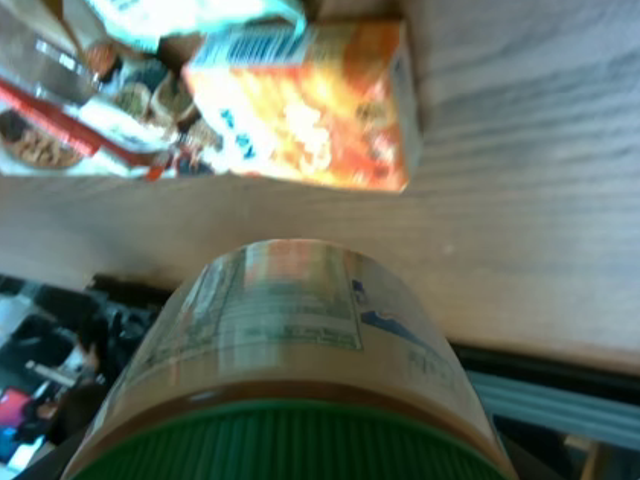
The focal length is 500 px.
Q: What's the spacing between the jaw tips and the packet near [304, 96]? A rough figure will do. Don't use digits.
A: one hundred ten millimetres
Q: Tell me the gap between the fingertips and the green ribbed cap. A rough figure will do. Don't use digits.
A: forty-one millimetres
